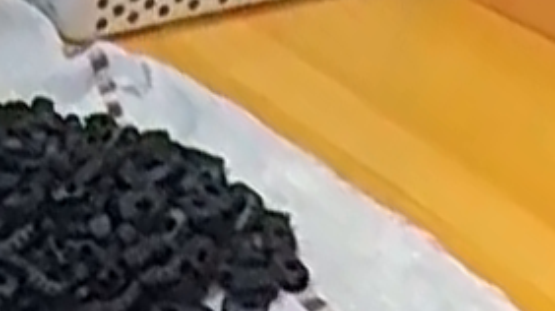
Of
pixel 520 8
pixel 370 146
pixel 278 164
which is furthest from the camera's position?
pixel 520 8

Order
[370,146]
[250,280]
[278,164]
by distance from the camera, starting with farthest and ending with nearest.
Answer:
[370,146] → [278,164] → [250,280]

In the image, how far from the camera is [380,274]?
2.143ft

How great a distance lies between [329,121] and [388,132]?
35mm

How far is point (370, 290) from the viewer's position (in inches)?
25.29

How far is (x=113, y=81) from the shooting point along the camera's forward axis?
771 millimetres

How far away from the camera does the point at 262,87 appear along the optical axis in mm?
831

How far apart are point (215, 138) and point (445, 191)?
13.4 centimetres

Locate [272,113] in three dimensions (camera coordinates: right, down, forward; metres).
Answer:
(-0.003, -0.025, 0.809)

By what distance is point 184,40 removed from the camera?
864mm

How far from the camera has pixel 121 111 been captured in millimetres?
760

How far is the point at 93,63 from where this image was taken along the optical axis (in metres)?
0.775

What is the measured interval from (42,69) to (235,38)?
0.151 m

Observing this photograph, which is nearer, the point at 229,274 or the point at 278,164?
the point at 229,274

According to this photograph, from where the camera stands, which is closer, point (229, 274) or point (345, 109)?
point (229, 274)

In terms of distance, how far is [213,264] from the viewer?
628 millimetres

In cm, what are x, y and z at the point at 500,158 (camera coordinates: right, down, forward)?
(12.8, 0.2, 79.9)

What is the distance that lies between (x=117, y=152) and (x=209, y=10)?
0.238 m

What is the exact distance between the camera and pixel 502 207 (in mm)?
765

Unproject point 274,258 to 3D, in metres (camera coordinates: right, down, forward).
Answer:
(-0.001, 0.047, 0.641)

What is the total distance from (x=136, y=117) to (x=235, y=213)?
0.120 meters

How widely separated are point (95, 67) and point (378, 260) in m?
0.213

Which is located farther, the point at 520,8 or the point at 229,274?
the point at 520,8
